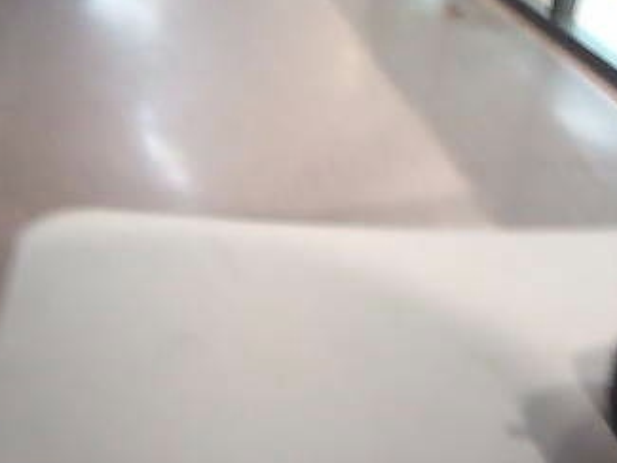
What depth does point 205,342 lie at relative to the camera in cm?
48.3

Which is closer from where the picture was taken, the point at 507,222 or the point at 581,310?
the point at 581,310

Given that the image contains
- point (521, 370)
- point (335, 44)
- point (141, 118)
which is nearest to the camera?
point (521, 370)

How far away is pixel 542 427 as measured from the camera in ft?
1.485

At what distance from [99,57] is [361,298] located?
2542 mm

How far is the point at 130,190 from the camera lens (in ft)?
6.897

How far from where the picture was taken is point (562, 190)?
89.60 inches

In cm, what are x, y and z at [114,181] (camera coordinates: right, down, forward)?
(-48.8, -12.7, 213.6)

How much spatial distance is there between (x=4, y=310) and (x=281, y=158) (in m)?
1.841

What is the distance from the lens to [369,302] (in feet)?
1.745

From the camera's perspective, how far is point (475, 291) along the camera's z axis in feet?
1.810

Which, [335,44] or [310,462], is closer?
[310,462]

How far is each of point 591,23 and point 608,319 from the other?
295.7 centimetres

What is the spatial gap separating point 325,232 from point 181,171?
64.80 inches

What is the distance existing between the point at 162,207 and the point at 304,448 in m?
1.662

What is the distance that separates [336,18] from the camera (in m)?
3.424

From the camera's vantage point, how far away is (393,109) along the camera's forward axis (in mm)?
2671

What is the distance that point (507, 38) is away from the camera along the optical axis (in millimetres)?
3319

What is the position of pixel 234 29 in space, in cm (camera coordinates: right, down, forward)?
(-27.9, -76.6, 323.0)

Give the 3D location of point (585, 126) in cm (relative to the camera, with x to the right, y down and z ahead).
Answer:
(81.9, -31.5, 265.2)

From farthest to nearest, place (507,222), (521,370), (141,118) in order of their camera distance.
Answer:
(141,118) > (507,222) > (521,370)

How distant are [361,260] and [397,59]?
8.438 ft

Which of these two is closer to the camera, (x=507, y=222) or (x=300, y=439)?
(x=300, y=439)
